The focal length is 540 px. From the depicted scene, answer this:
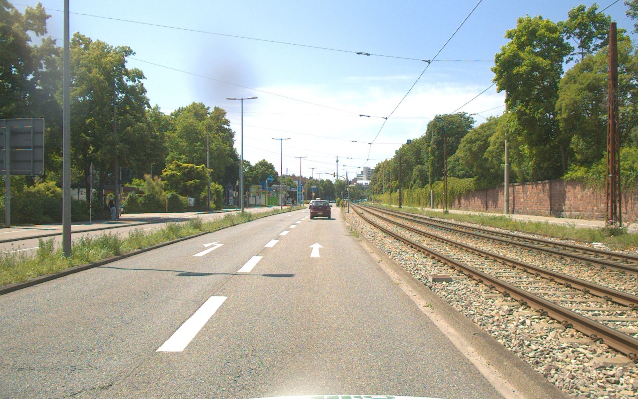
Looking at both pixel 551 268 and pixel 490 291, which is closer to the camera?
pixel 490 291

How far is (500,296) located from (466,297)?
474 millimetres

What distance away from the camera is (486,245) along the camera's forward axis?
56.1 ft

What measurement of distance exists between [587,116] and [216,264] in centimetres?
2710

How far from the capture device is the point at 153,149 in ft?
153

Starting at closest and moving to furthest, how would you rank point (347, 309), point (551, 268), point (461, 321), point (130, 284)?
1. point (461, 321)
2. point (347, 309)
3. point (130, 284)
4. point (551, 268)

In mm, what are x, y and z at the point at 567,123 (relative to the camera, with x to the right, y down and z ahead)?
(14298, -4096, 31541)

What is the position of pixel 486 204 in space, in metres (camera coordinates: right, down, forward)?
(15.31, 0.72, 50.64)

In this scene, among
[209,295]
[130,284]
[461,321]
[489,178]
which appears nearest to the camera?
[461,321]

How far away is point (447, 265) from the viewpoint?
11.5 m

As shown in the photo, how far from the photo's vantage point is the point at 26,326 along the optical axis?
19.8 feet

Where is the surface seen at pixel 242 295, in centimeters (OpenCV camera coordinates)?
(-126, 146, 828)

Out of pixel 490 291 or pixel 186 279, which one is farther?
pixel 186 279

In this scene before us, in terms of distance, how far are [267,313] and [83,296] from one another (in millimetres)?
3044

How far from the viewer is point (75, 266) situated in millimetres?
10848

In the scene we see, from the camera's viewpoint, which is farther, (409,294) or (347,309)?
(409,294)

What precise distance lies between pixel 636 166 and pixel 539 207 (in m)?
12.8

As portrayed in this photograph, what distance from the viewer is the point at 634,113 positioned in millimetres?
27956

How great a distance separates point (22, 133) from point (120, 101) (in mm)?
18122

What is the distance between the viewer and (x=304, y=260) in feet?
43.1

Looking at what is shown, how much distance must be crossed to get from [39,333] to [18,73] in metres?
38.5

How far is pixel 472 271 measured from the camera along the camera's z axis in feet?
33.0

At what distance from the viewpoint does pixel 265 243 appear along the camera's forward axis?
18081mm
